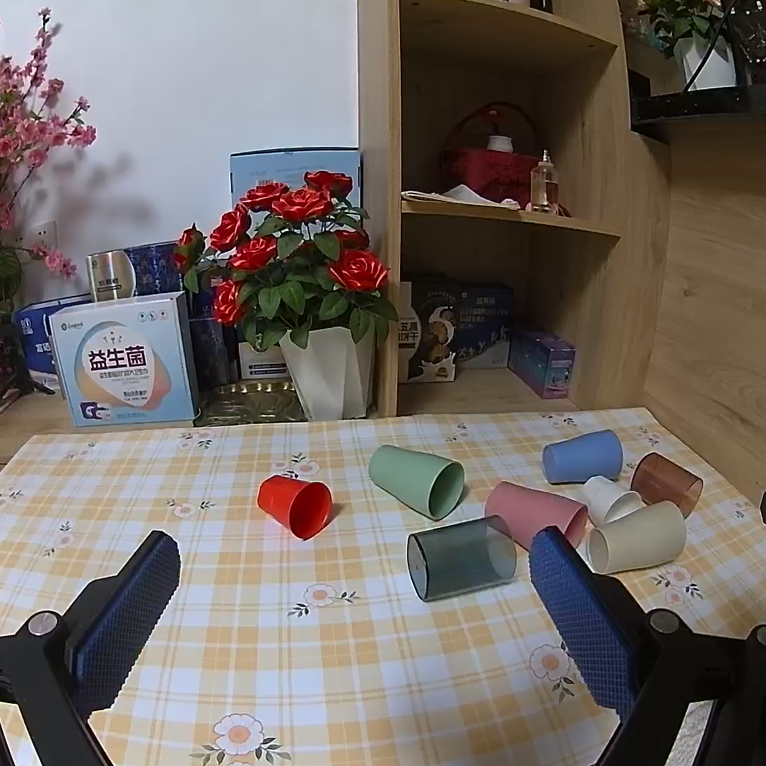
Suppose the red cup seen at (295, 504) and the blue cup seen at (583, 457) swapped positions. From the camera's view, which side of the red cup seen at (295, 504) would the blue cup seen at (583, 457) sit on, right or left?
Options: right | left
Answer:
left
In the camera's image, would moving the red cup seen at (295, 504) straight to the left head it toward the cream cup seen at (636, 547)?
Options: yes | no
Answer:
no
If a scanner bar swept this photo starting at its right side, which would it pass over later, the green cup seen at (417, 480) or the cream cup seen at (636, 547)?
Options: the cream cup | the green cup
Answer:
the green cup
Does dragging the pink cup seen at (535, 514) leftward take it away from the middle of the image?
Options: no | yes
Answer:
no
